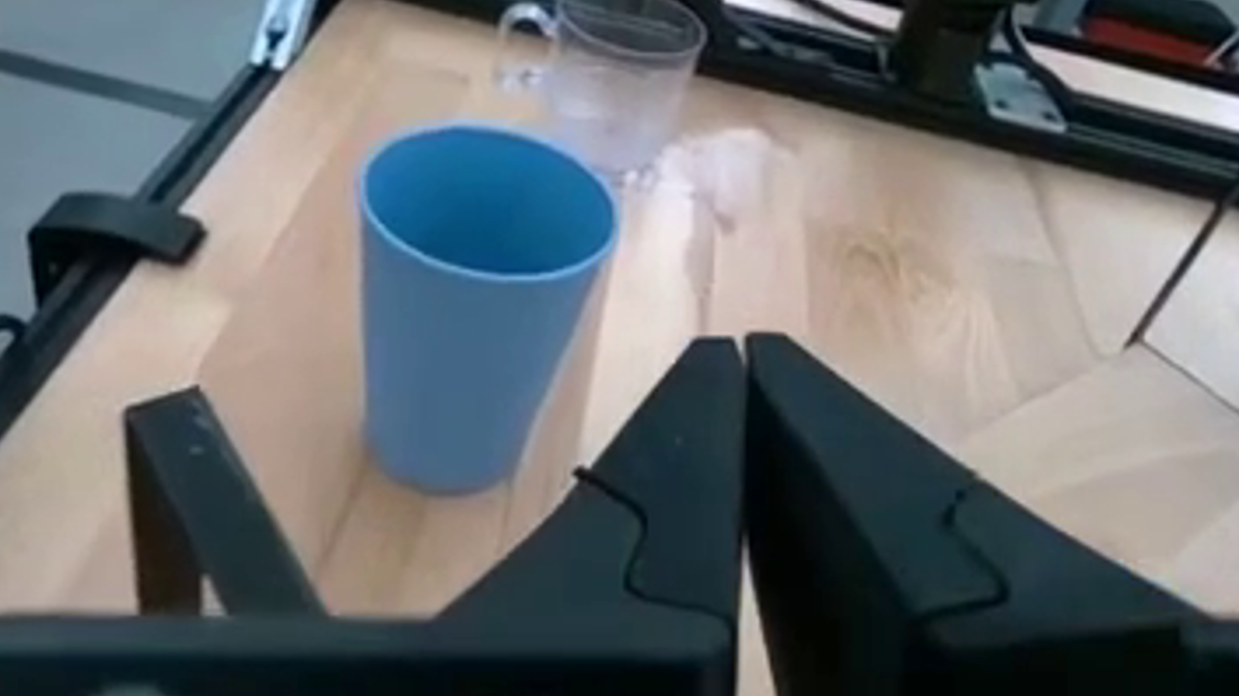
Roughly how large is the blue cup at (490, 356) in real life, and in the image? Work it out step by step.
Real span ≈ 12.2 cm
Edge pixels: (490, 127), (490, 487)
Span in the image = 487 - 127 = 360 px
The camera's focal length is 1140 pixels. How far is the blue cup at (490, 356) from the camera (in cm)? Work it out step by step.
Distance from the camera = focal length × real span / span in the image = 1140 × 12.2 / 360 = 38.6 cm
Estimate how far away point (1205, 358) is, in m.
0.554
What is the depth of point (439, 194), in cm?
38.2
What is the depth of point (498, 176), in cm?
38.7
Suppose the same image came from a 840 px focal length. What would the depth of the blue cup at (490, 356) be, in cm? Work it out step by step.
Distance from the camera = focal length × real span / span in the image = 840 × 12.2 / 360 = 28.5 cm
